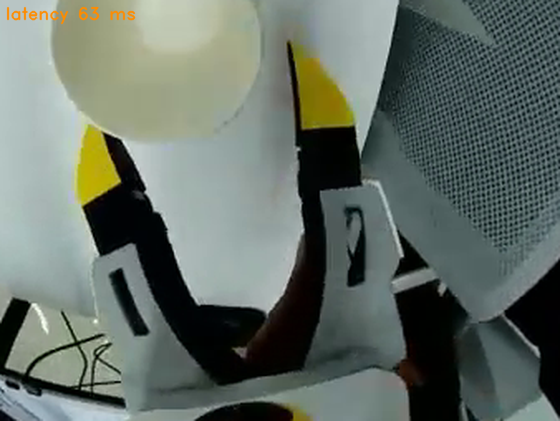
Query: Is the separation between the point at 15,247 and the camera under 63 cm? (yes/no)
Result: Yes.
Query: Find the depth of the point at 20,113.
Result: It's roughly 21.4 cm from the lens.
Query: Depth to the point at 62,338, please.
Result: The depth is 197.2 cm.
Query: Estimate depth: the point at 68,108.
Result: 21.8 cm, roughly.
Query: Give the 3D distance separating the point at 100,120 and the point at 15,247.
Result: Around 33.2 cm, point to point.
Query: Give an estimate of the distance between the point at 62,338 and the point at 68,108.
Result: The distance is about 239.5 cm.
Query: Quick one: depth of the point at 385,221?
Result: Approximately 11.7 cm.
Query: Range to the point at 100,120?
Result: Depth: 10.4 cm.
